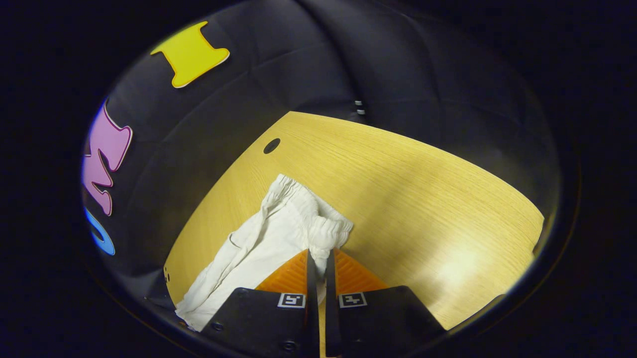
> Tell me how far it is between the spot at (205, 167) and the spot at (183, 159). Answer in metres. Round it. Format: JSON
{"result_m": 0.10}
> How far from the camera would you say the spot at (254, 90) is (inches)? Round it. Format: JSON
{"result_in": 16}
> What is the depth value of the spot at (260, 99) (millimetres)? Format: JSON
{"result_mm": 458}
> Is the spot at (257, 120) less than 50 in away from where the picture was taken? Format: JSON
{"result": true}
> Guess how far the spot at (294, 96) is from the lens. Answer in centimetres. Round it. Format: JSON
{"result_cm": 53}
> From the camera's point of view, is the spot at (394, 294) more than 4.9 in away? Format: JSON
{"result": false}
